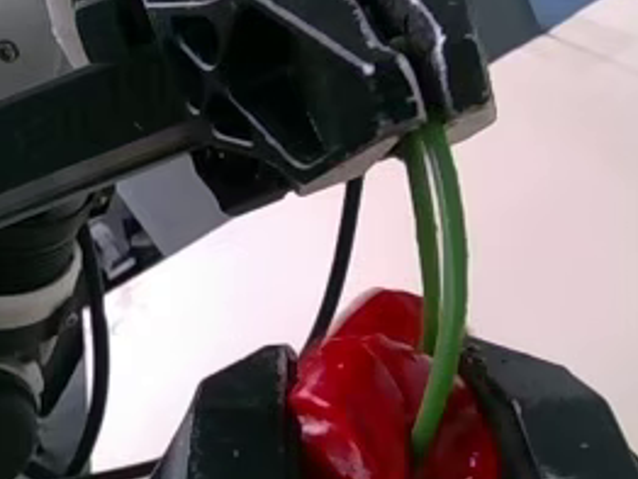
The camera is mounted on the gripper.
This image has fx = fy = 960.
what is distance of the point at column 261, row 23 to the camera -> ~10.1 cm
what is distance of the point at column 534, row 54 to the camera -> ~66.8 cm
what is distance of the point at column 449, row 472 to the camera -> ~7.3 cm
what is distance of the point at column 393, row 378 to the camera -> ~7.8 cm
